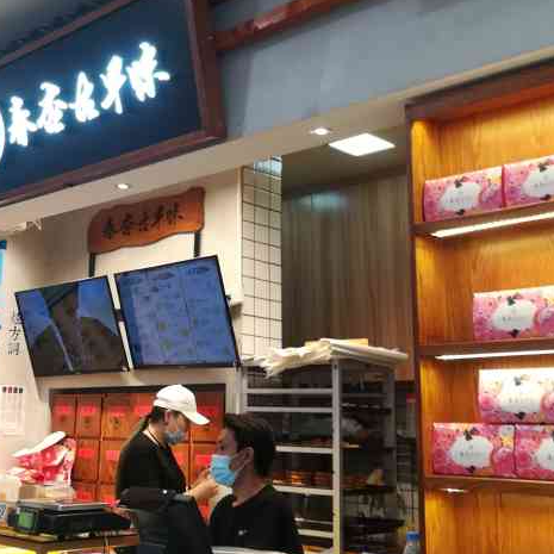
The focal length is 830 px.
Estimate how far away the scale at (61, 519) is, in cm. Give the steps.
Edges: (7, 520), (130, 522)
True size ≈ 48.9 cm
Apparent size = √((130 − 7)² + (522 − 520)²) = 123 px
Depth = focal length × true size ÷ apparent size = 830 × 48.9 ÷ 123 = 330.0 cm
